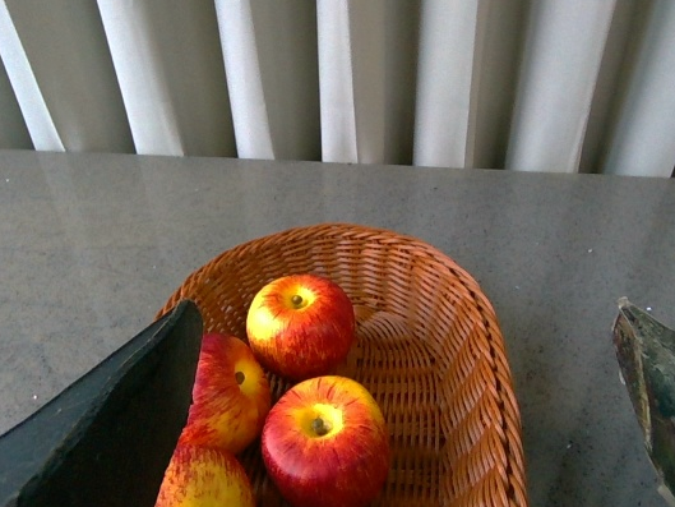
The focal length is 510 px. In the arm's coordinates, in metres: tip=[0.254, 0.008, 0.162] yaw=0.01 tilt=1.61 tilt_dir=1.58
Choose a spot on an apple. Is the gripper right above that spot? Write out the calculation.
Apple: pixel (324, 437)
Spot straight below the gripper: below the image
Gap right in the image ≈ -0.021 m
Gap up in the image ≈ 0.095 m
Image right, in the arm's axes = (cos(yaw), sin(yaw)) = (cos(0.01), sin(0.01)) = (1.000, 0.010)
Image up, in the arm's axes = (-sin(yaw), cos(yaw)) = (-0.010, 1.000)
Move = gap right · image right + gap up · image up = -0.021 · (1.000, 0.010) + 0.095 · (-0.010, 1.000) = (-0.022, 0.095) m
Goal = tip + move = (0.254, 0.008) + (-0.022, 0.095) = (0.232, 0.103) m
Distance to move = √((-0.022)² + 0.095²) = 0.098 m
Lined up (within 0.02 m)? 0.098 ≥ 0.02, so no
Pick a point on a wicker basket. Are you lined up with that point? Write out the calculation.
Wicker basket: pixel (429, 356)
Spot straight below the gripper: below the image
Gap right in the image ≈ 0.051 m
Gap up in the image ≈ 0.207 m
Image right, in the arm's axes = (cos(yaw), sin(yaw)) = (cos(0.01), sin(0.01)) = (1.000, 0.010)
Image up, in the arm's axes = (-sin(yaw), cos(yaw)) = (-0.010, 1.000)
Move = gap right · image right + gap up · image up = 0.051 · (1.000, 0.010) + 0.207 · (-0.010, 1.000) = (0.049, 0.208) m
Goal = tip + move = (0.254, 0.008) + (0.049, 0.208) = (0.303, 0.216) m
Distance to move = √(0.049² + 0.208²) = 0.214 m
Lined up (within 0.02 m)? 0.214 ≥ 0.02, so no
